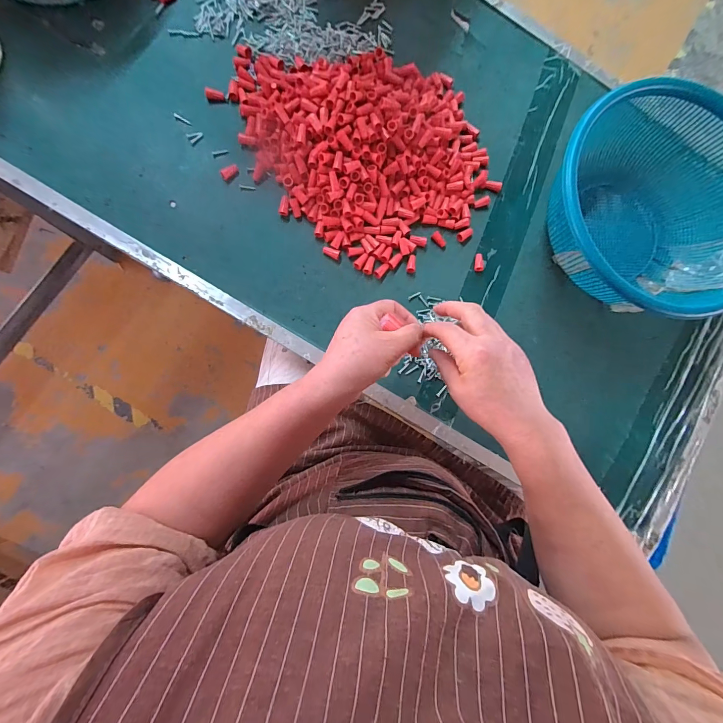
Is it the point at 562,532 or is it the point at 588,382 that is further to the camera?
the point at 588,382

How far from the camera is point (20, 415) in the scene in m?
1.068

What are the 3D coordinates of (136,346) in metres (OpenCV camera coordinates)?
(-0.744, -0.050, 1.161)

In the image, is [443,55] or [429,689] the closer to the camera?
[429,689]

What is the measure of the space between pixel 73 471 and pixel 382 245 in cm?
118.9

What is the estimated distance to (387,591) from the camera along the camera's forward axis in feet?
0.652

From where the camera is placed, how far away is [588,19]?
1.474m

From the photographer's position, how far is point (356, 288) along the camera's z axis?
469 mm

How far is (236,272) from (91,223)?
18.5 centimetres

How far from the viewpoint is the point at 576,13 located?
1.468 metres

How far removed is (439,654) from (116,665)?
148mm

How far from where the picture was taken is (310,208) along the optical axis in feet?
1.502

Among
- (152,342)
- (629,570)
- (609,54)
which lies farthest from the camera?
(609,54)

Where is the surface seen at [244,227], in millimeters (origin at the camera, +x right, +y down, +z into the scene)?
(-153, -176, 460)

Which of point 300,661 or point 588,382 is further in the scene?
point 588,382

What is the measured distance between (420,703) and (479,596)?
62 mm

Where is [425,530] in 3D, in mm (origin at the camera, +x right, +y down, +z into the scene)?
(58, 153, 317)

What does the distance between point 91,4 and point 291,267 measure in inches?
16.47

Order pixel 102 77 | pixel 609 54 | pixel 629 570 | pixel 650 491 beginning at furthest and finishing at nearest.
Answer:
pixel 609 54, pixel 650 491, pixel 102 77, pixel 629 570

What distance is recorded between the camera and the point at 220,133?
45.9 cm

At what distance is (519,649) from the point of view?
0.592 ft

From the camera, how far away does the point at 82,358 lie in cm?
113.9

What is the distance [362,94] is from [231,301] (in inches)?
11.99
